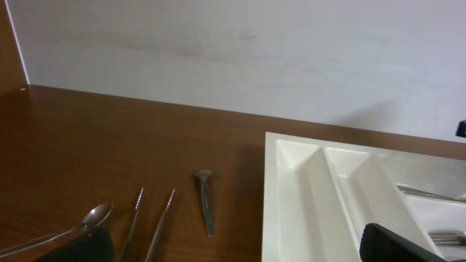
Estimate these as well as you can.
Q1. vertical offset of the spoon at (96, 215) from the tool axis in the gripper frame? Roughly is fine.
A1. 13cm down

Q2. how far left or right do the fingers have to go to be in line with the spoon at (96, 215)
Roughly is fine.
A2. 17cm left

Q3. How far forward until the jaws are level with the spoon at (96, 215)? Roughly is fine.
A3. ~17cm

